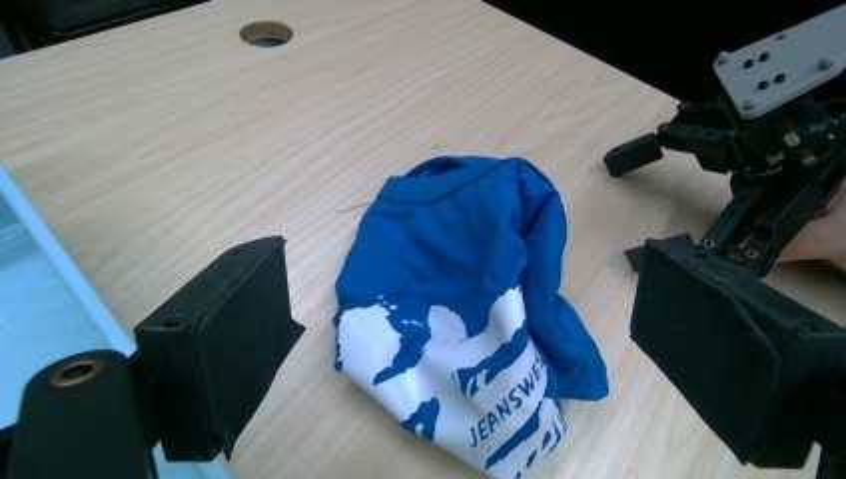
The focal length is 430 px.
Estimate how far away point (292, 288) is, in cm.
25.5
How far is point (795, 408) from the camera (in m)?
0.06
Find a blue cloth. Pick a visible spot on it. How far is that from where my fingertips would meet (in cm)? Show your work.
Where the fingertips would meet: pixel (459, 268), depth ≈ 11.4 cm
Blue cloth: pixel (467, 350), depth ≈ 20.5 cm
Forward = object depth - fingertip depth = 20.5 - 11.4 = 9.1 cm
Right of the fingertips ≈ 1.2 cm
Down from the fingertips ≈ 4.5 cm
Straight-line distance = sqrt(forward^2 + right^2 + down^2) = sqrt(9.1^2 + 1.2^2 + 4.5^2) = 10.2 cm
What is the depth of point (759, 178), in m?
0.26
